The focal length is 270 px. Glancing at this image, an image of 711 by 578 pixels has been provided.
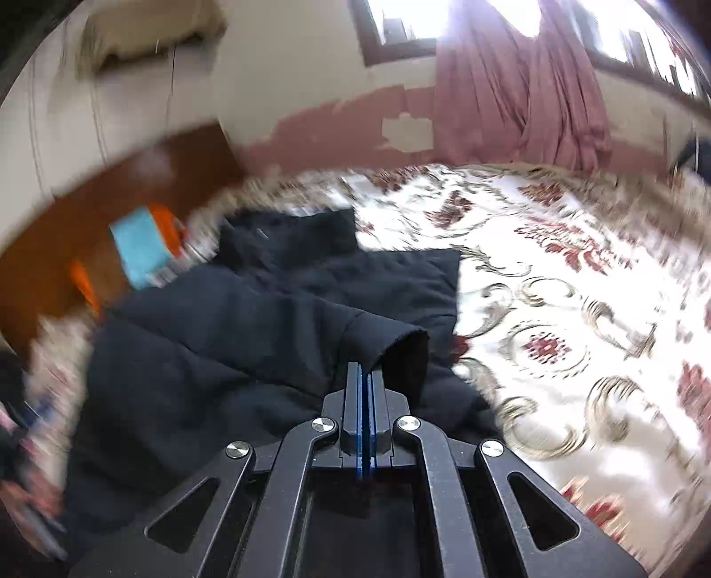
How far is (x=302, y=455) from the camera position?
64 mm

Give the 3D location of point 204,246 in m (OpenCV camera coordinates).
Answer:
(-0.503, -0.184, 0.789)

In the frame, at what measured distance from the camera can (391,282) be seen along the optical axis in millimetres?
278

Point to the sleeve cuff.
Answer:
(400, 343)

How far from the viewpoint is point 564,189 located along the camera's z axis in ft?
1.561

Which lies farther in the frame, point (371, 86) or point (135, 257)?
point (371, 86)

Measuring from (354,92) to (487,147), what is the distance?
57.3cm

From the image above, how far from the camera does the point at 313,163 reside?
1.194 m

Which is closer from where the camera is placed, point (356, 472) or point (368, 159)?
point (356, 472)

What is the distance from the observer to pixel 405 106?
0.856 meters

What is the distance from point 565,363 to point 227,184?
1523 mm

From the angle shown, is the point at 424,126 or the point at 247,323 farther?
the point at 424,126

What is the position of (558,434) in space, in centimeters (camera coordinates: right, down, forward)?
(12.3, 8.1, 12.2)

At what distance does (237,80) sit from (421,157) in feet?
3.489

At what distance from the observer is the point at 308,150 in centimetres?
115.3

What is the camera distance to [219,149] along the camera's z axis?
116.3 centimetres

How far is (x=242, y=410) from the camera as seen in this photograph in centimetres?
15.1

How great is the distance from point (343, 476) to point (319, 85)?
4.290 feet
